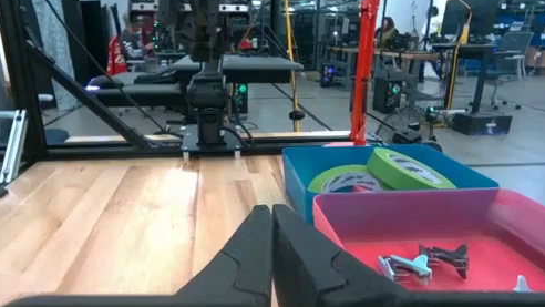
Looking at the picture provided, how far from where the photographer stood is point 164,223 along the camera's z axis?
48.1 centimetres

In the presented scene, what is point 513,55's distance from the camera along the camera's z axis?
508.7 cm

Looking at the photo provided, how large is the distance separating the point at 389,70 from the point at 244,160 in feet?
16.244

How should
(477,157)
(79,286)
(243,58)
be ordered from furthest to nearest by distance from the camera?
(477,157) → (243,58) → (79,286)

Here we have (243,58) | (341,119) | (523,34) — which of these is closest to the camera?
(243,58)

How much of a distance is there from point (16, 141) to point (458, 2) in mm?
5223

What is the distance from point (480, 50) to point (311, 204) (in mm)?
4875

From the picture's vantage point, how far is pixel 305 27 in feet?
18.562

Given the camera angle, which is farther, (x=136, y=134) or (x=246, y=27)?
(x=136, y=134)

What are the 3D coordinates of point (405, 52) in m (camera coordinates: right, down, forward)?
(1.767, -1.345, 4.990)

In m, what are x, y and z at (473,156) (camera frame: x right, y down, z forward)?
(1.870, 0.034, 3.533)

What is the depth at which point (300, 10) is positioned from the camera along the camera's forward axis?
5495 mm

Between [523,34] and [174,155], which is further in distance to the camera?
[523,34]

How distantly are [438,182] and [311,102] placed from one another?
16.657 ft

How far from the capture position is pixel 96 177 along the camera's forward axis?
626 mm

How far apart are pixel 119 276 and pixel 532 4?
272.59 inches

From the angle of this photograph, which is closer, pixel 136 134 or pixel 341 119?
pixel 136 134

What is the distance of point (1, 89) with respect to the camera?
2087mm

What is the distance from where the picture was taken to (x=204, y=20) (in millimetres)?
509

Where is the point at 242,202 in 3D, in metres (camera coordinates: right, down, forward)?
(-0.048, 0.076, 0.555)

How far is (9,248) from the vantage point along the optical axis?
40.7 cm

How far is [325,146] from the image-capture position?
0.606 meters

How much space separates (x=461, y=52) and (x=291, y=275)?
512.3 cm
